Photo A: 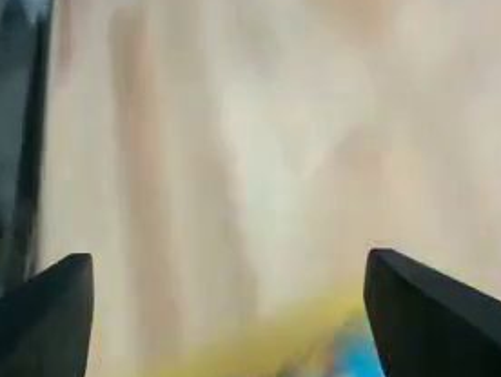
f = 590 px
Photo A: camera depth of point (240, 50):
42.6 cm
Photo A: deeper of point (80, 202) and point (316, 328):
point (80, 202)
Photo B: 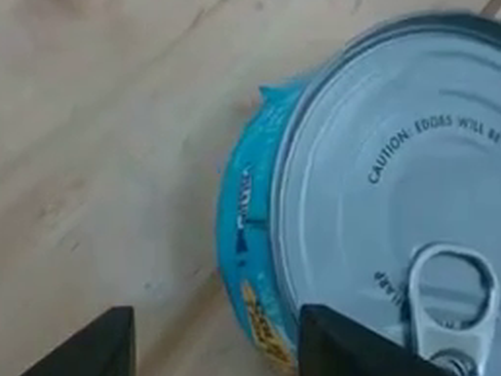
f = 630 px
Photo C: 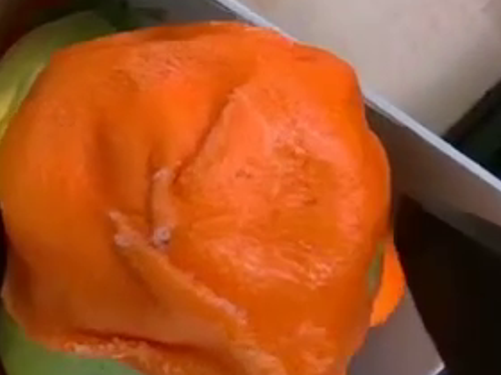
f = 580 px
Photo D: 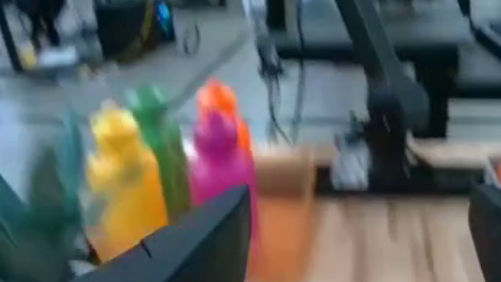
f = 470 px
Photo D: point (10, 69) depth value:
453.1 cm
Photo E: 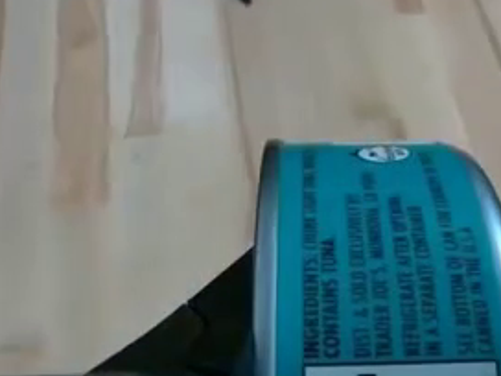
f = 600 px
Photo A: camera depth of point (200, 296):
32.2 cm
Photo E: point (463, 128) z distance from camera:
43.7 cm
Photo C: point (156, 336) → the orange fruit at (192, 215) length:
2.1 cm
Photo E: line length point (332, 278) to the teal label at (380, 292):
0.6 cm
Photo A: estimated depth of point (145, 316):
32.5 cm
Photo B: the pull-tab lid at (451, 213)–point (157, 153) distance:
6.2 cm
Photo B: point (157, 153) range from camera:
14.0 cm
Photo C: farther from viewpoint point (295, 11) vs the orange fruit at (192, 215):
point (295, 11)
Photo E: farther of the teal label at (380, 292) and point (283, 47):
point (283, 47)
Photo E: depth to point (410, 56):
46.8 cm
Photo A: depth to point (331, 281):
30.4 cm
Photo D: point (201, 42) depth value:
512.7 cm
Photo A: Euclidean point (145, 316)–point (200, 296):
3.3 cm
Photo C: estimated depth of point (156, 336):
9.1 cm
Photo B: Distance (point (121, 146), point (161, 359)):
4.7 cm
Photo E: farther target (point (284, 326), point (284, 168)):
point (284, 168)
